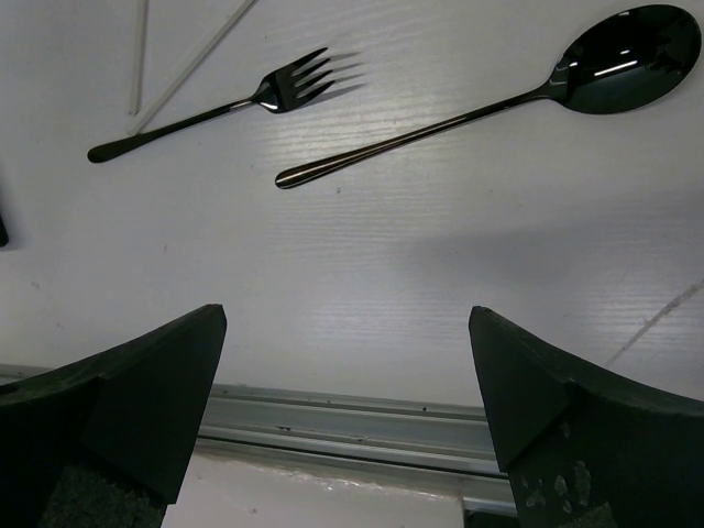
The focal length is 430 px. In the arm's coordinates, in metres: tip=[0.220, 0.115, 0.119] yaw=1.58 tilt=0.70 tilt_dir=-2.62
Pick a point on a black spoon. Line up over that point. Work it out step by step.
Black spoon: at (636, 54)
Going straight down, the gripper lands at: (424, 248)
Offset right in the image ≈ 0.088 m
Offset up in the image ≈ 0.092 m
Image right, in the arm's axes = (cos(yaw), sin(yaw)) = (cos(1.58), sin(1.58)) = (-0.009, 1.000)
Image up, in the arm's axes = (-sin(yaw), cos(yaw)) = (-1.000, -0.009)
Move = offset right × image right + offset up × image up = 0.088 × (-0.009, 1.000) + 0.092 × (-1.000, -0.009) = (-0.093, 0.087) m
Target = tip + move = (0.220, 0.115) + (-0.093, 0.087) = (0.127, 0.202) m
Length of the move = √((-0.093)² + 0.087²) = 0.127 m
Lined up before the move (within 0.02 m)? 0.127 ≥ 0.02, so no
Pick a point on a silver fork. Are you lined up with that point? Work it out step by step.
Silver fork: at (287, 88)
Going straight down, the gripper lands at: (424, 248)
Offset right in the image ≈ -0.080 m
Offset up in the image ≈ 0.087 m
Image right, in the arm's axes = (cos(yaw), sin(yaw)) = (cos(1.58), sin(1.58)) = (-0.009, 1.000)
Image up, in the arm's axes = (-sin(yaw), cos(yaw)) = (-1.000, -0.009)
Move = offset right × image right + offset up × image up = -0.080 × (-0.009, 1.000) + 0.087 × (-1.000, -0.009) = (-0.086, -0.081) m
Target = tip + move = (0.220, 0.115) + (-0.086, -0.081) = (0.134, 0.034) m
Length of the move = √((-0.086)² + (-0.081)²) = 0.118 m
Lined up (within 0.02 m)? 0.118 ≥ 0.02, so no
